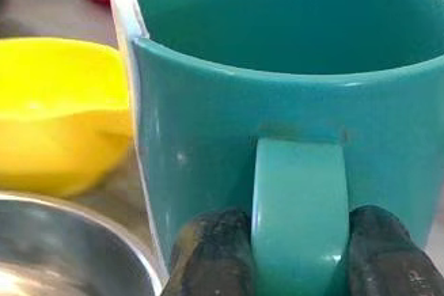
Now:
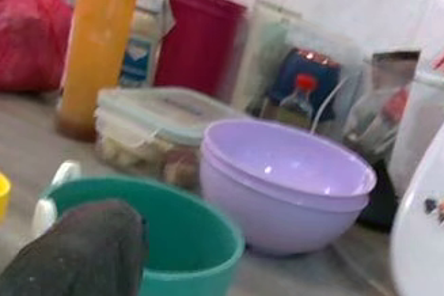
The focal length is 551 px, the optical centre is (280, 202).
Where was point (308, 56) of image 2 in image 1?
out of view
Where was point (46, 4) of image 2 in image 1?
out of view
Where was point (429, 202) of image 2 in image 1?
out of view
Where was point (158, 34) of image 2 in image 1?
out of view
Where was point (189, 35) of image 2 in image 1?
out of view
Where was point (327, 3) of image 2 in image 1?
out of view
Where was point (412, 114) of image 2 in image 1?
out of view
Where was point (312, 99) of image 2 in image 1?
out of view
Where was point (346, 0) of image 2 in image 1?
out of view
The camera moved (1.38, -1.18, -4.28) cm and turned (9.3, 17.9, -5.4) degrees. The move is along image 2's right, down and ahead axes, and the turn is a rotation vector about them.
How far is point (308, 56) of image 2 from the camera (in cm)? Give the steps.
In image 1: out of view, so can't triangulate
Depth by eye ≈ 62.7 cm
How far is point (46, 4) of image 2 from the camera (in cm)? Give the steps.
In image 1: out of view, so can't triangulate
Depth by eye ≈ 58.1 cm
